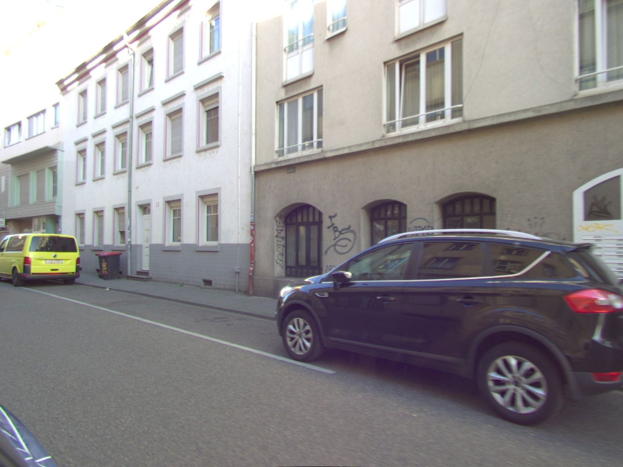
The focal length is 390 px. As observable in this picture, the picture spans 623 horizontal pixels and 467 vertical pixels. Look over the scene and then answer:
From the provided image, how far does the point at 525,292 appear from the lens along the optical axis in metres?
3.37

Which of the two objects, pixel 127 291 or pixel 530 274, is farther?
pixel 127 291

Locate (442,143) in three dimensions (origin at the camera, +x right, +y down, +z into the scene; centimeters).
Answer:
(243, -162, 713)

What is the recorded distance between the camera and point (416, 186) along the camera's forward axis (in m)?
7.50

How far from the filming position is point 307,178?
31.2 ft

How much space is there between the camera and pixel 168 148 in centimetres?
1438

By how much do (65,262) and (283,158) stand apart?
9968 mm

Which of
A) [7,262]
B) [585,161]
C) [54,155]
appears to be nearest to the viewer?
[585,161]

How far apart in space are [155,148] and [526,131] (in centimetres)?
1273

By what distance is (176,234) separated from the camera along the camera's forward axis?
14565 mm

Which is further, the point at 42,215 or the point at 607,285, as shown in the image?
the point at 42,215

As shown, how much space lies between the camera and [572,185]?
5.72 m

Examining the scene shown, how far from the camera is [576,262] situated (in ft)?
10.7

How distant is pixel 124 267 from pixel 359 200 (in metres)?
12.0

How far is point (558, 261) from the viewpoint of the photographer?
338 centimetres

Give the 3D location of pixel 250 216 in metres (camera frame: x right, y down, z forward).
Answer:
(-1.67, -0.47, 10.81)

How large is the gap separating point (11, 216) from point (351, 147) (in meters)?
25.9

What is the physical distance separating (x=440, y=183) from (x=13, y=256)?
15152mm

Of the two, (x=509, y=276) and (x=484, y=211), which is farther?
(x=484, y=211)

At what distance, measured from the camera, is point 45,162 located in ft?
72.1

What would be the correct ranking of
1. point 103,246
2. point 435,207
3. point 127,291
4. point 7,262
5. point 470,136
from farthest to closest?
point 103,246 → point 7,262 → point 127,291 → point 435,207 → point 470,136

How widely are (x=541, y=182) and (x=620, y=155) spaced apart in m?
1.02

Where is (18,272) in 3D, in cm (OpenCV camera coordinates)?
(-1030, 133, 1389)
